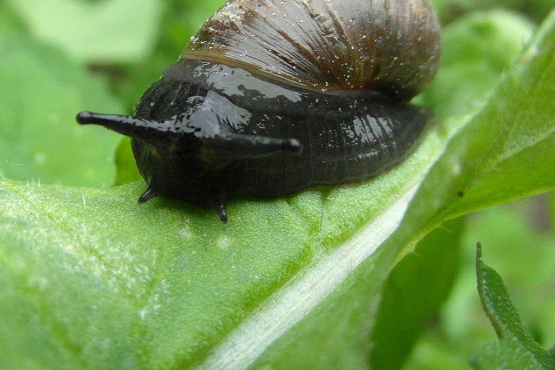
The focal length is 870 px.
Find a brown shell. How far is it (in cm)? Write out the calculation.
Position in the image: (329, 29)
Opposite edges: (204, 25), (439, 35)
Apparent size = √((439 - 204)² + (35 - 25)²) = 235 px
Real size ≈ 1.9 cm
Depth = focal length · real size / apparent size = 870 · 1.9 / 235 = 7.0 cm
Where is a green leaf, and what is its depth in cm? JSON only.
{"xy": [94, 273], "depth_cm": 5.0}
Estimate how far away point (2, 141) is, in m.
0.07
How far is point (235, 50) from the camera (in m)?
0.07
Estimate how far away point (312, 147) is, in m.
0.07
